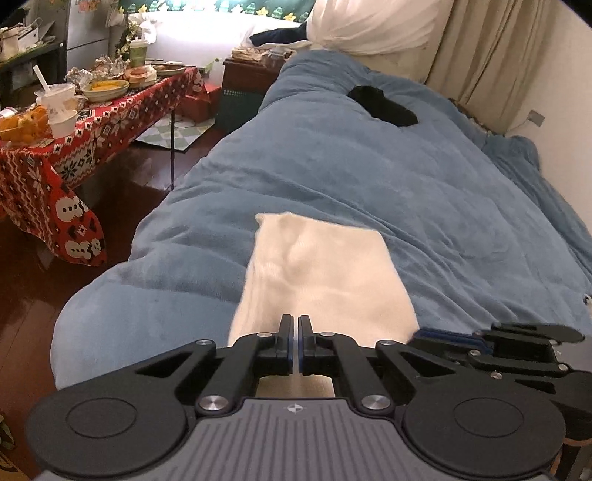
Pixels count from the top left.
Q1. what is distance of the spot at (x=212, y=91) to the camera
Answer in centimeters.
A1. Approx. 145 cm.

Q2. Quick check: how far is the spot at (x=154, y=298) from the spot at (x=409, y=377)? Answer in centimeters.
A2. Approx. 20 cm.

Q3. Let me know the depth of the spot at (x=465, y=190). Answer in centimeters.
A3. Approx. 58 cm.

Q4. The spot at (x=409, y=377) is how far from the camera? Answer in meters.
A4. Approx. 0.07 m.

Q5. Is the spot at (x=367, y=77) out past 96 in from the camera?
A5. No.

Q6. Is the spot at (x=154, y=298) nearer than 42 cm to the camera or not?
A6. Yes.

